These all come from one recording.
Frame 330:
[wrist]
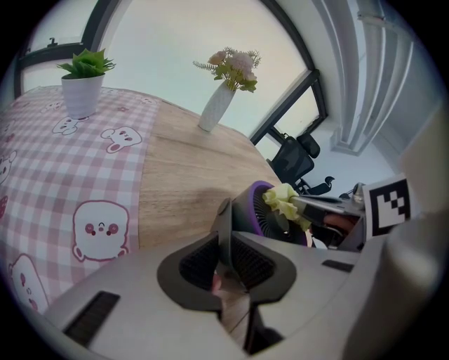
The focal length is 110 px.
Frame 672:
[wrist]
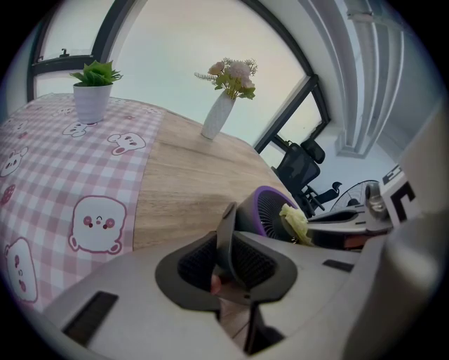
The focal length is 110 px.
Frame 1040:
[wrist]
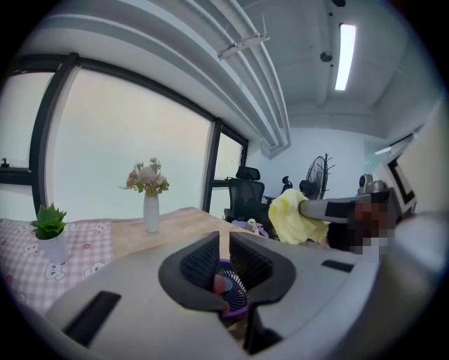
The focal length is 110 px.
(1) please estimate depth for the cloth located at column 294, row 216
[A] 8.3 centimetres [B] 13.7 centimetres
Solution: B
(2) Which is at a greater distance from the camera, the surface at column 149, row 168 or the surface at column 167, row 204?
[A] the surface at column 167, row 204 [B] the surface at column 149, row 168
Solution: A
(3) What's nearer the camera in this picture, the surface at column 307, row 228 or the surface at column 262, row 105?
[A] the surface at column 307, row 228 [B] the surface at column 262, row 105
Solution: A
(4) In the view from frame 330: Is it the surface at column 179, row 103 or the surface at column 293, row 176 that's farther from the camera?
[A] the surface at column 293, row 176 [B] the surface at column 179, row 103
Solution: A
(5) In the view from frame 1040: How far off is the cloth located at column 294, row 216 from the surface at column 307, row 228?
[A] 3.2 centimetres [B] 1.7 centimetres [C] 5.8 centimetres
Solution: A
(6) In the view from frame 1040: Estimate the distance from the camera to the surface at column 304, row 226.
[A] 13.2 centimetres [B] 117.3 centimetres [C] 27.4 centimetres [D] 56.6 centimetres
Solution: A
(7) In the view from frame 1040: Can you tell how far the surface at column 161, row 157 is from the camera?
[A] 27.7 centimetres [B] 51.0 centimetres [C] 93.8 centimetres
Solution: C
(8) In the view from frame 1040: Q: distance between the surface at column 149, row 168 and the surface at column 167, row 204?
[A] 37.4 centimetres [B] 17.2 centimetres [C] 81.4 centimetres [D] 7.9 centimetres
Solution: C
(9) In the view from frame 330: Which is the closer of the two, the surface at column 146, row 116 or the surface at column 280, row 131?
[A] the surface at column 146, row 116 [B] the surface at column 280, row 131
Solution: A
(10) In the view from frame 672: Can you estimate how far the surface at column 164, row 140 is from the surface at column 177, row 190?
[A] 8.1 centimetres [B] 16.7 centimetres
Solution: B
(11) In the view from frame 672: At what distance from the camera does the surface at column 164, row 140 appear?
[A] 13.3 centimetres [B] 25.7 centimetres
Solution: B
